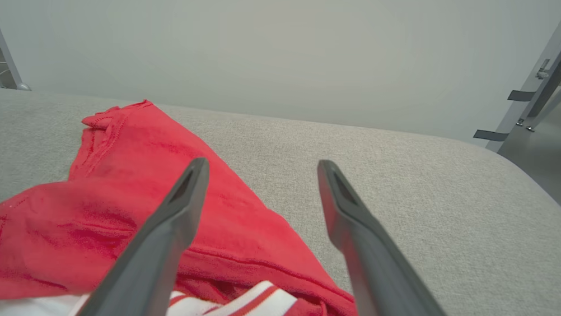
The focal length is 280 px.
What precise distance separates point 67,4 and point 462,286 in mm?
796

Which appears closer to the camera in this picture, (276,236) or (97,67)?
(276,236)

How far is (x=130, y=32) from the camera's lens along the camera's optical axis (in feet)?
1.802

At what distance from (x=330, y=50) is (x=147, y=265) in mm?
538

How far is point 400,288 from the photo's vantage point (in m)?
0.064

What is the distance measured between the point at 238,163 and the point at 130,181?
4.69 inches

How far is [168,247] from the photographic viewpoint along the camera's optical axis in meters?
0.072

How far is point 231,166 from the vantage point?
0.974 ft

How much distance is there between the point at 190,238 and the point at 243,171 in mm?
207

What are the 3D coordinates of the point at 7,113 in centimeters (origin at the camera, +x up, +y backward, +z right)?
(6.1, -33.4, -38.0)

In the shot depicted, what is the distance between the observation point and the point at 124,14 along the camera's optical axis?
20.67 inches

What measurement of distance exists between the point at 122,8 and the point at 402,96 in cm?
60.6

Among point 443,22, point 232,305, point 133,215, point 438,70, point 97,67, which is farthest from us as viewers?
point 97,67

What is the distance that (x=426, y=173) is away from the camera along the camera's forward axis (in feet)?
1.106

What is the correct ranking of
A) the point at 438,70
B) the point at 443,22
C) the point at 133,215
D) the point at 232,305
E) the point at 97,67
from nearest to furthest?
the point at 232,305 < the point at 133,215 < the point at 443,22 < the point at 438,70 < the point at 97,67

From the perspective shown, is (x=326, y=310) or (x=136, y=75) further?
(x=136, y=75)

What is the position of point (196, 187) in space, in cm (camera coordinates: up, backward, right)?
(-1.0, -9.1, -2.9)

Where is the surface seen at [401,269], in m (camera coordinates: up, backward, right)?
(-0.026, -0.068, 0.028)

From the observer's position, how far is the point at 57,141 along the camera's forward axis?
29.1cm

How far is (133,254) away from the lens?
0.065 metres

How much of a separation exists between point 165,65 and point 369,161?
0.487m

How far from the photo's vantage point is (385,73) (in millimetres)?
550
